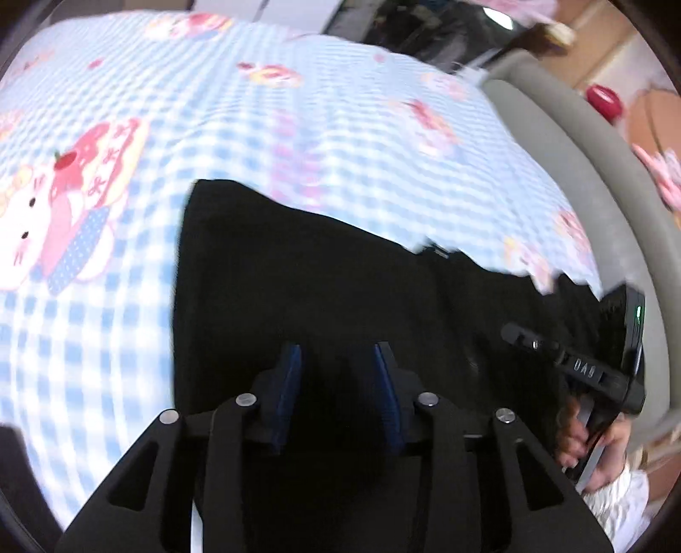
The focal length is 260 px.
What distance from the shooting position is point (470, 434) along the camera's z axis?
0.204ft

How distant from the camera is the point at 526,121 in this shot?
24.50 inches

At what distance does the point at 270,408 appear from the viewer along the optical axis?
7.4 cm

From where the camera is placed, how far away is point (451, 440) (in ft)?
0.189

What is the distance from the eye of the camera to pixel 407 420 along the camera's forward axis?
0.071 metres

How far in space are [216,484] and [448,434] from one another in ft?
0.200

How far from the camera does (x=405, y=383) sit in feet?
0.290

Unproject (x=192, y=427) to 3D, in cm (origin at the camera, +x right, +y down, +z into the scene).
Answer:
(-4.5, 4.5, 6.5)

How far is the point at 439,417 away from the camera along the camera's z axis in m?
0.067

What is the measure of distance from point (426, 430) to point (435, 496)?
0.090 ft

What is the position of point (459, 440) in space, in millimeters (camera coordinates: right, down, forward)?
(34, 43, 57)

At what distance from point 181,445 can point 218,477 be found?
0.069 ft

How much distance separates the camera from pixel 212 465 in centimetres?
4.7

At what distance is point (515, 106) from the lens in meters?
0.647

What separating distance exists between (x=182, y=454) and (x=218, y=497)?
0.023 m

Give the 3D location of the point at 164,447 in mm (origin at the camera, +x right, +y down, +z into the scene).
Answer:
(-47, 44, 50)
